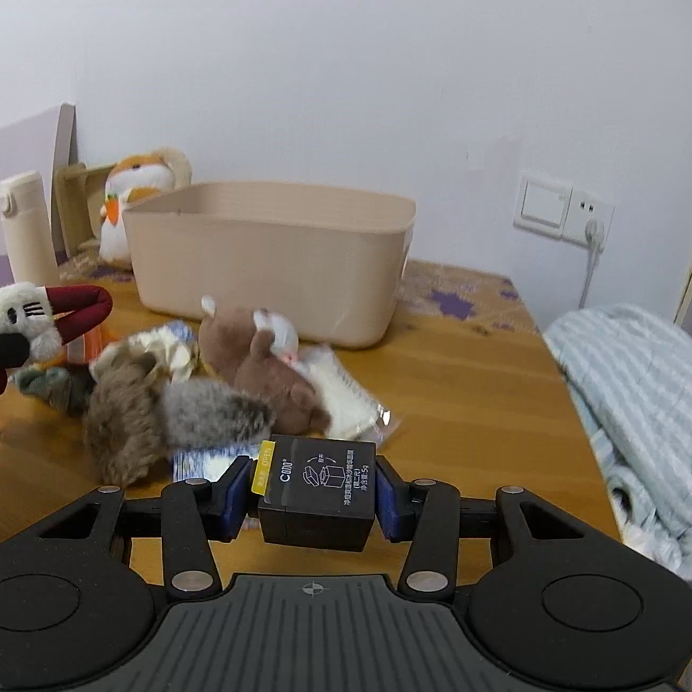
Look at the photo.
With zero at the image's left edge, would a horizontal ruler reading at the brown plush toy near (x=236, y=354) exceed one at the small packet near (x=357, y=414)?
A. no
B. yes
A. no
To wedge a folded napkin into the gap between the small packet near (x=357, y=414) and the wall socket, which side of the wall socket should it go against, from the camera's view: right or left?
A. right
B. left
B. left
Suppose a robot labels objects in order along a horizontal pass, and the brown plush toy gets a later label than the wall socket. Did it start at the left or right?
A. right
B. left
A. right
Under the rule 'ignore the wall socket unless it is the farther of it and the brown plush toy from the lens', is the wall socket ignored?
A. no
B. yes
A. no
